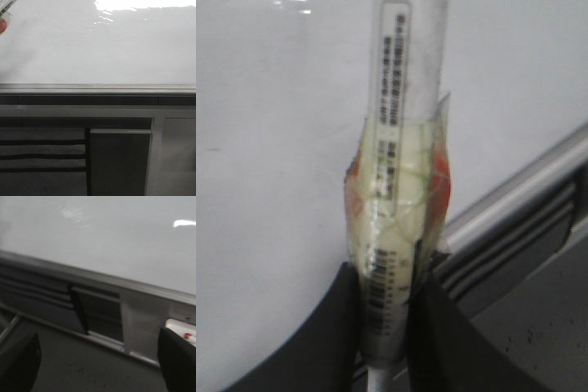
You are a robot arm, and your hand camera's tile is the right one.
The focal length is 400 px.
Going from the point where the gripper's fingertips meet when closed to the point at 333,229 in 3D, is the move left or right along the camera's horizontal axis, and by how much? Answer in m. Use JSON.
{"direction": "left", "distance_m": 0.027}

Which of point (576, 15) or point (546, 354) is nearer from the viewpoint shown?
point (576, 15)

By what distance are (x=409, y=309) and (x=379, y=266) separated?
0.050ft

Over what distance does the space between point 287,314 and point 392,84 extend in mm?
165

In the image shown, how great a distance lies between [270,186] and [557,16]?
0.152m

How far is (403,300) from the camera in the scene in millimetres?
98

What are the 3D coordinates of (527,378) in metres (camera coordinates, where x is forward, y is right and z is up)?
(0.067, 0.022, -0.029)

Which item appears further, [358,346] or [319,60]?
[319,60]

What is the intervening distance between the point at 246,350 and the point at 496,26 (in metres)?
0.200

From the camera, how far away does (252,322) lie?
0.674ft

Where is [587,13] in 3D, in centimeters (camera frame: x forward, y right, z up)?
(18.9, 9.2, 8.5)

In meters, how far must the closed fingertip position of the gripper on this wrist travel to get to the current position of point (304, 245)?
0.088

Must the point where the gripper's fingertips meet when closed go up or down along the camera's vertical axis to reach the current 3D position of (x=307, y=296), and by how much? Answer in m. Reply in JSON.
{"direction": "down", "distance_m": 0.023}

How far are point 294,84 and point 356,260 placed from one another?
9.6 centimetres

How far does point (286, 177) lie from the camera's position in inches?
7.01

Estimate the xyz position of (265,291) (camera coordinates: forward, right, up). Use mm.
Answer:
(200, -62, -47)

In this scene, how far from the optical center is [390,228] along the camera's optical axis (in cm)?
9.0

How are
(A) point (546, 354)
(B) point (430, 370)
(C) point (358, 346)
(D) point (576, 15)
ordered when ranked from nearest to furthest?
(B) point (430, 370)
(C) point (358, 346)
(D) point (576, 15)
(A) point (546, 354)

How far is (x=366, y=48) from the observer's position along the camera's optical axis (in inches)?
6.55

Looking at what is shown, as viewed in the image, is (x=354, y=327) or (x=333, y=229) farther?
(x=333, y=229)

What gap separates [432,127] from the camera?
8.3 cm

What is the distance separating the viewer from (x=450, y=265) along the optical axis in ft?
1.124

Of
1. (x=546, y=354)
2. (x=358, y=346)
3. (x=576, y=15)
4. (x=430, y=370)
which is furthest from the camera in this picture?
(x=546, y=354)

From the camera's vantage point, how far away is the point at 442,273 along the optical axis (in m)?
0.345

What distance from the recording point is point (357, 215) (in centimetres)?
9.3

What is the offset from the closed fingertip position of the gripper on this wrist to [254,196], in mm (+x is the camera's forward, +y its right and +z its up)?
(60, -59, 28)

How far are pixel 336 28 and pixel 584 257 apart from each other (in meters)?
0.958
